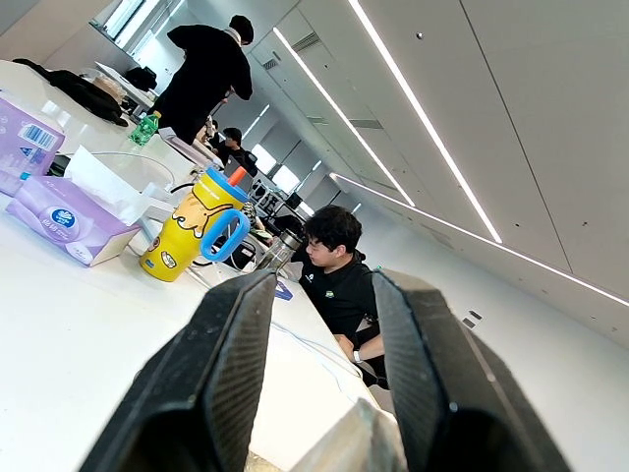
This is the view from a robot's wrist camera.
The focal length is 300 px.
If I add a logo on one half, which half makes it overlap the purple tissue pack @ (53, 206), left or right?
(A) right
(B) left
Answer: (B) left
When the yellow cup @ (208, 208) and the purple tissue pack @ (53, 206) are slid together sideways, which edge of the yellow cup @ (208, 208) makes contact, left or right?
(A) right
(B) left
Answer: (B) left
